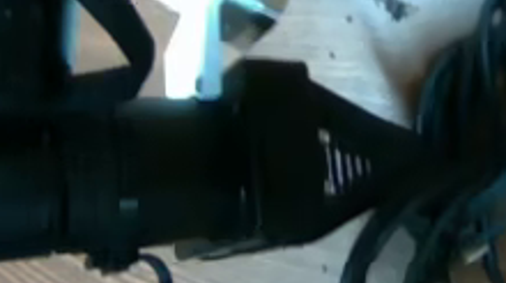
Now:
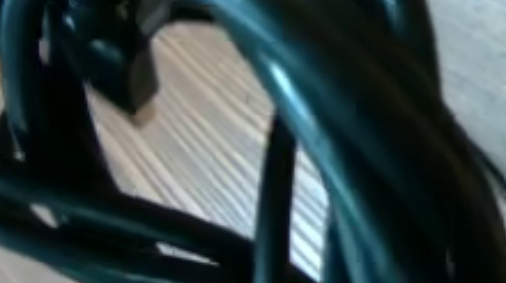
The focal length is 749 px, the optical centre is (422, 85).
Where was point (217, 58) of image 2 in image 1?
hidden
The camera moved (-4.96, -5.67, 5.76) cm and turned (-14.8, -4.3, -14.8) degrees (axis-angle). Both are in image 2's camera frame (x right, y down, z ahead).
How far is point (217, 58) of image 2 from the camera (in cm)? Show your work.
In image 1: hidden, so can't triangulate
Depth by eye ≈ 44.1 cm
